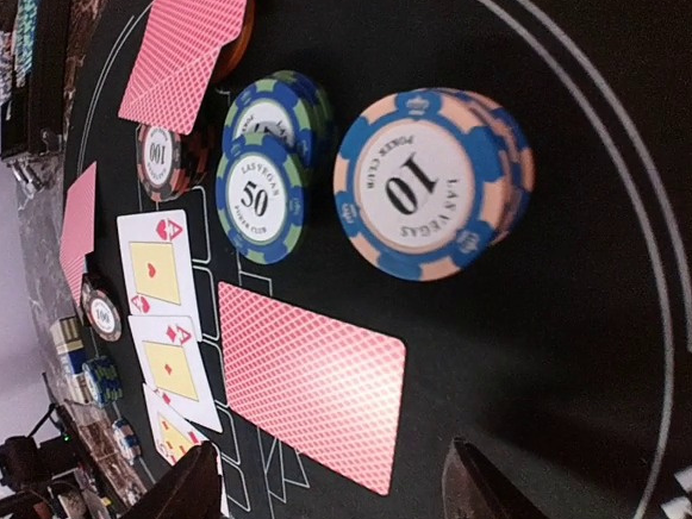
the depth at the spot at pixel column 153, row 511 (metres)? 0.059m
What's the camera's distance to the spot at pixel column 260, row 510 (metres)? 0.186m
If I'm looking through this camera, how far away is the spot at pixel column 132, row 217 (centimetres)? 21.0cm
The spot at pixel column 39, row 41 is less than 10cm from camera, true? nope
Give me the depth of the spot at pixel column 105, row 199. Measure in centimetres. 23.4cm
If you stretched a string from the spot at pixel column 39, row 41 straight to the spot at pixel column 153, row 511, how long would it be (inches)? 15.2in
